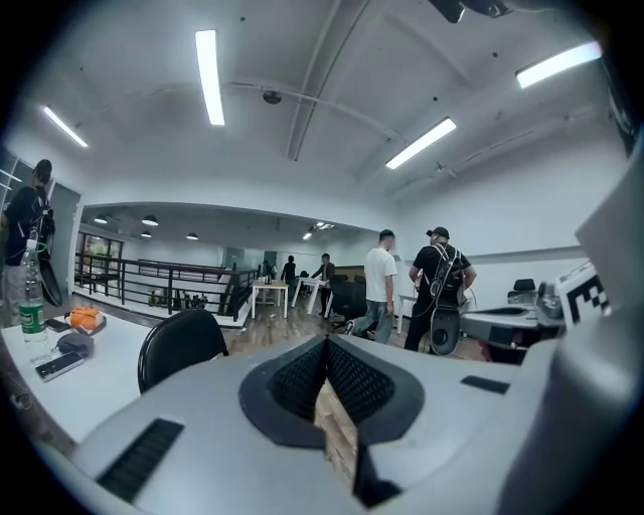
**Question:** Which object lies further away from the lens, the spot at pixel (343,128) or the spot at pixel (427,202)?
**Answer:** the spot at pixel (427,202)

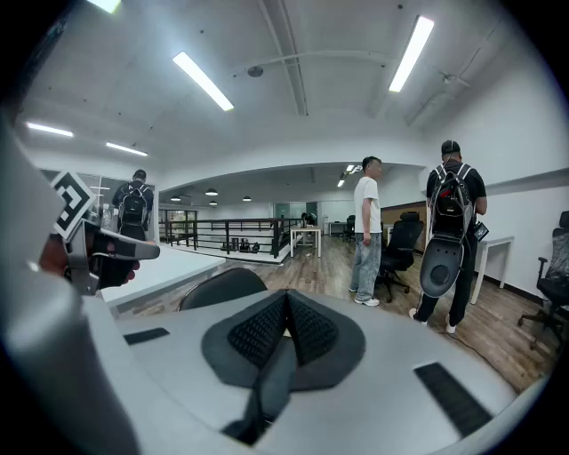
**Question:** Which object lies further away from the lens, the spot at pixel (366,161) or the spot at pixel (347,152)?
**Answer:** the spot at pixel (347,152)

